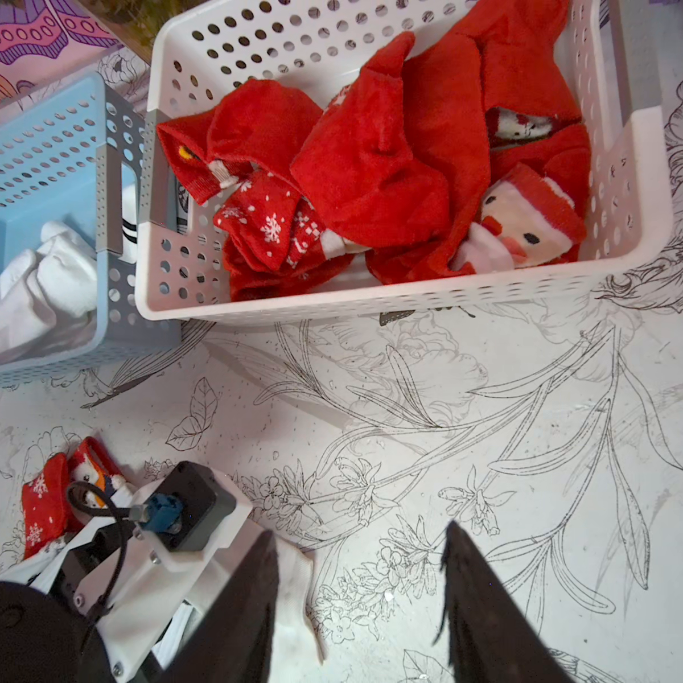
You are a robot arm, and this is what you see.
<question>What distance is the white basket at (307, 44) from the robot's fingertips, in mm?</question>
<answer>I'd put it at 326 mm.</answer>
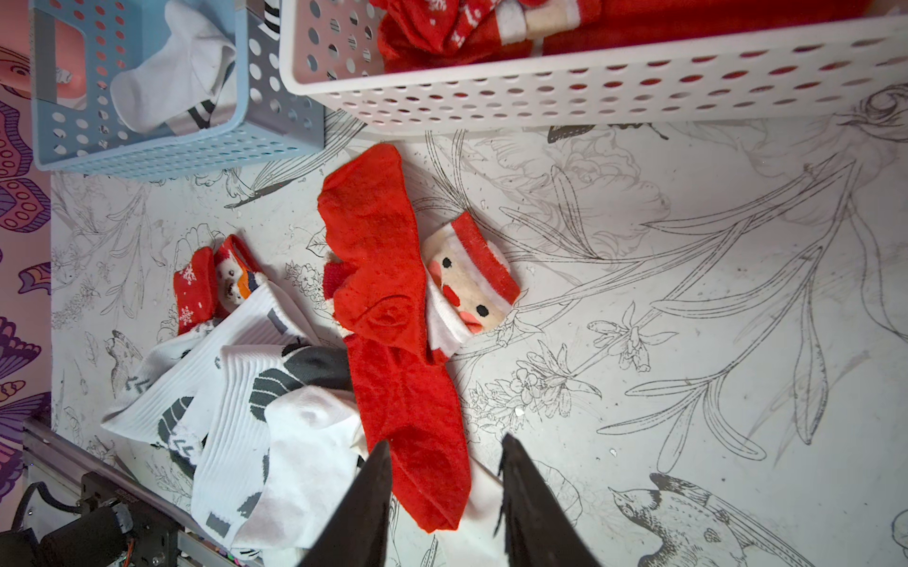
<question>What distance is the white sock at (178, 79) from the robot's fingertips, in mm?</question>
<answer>I'd put it at 440 mm.</answer>
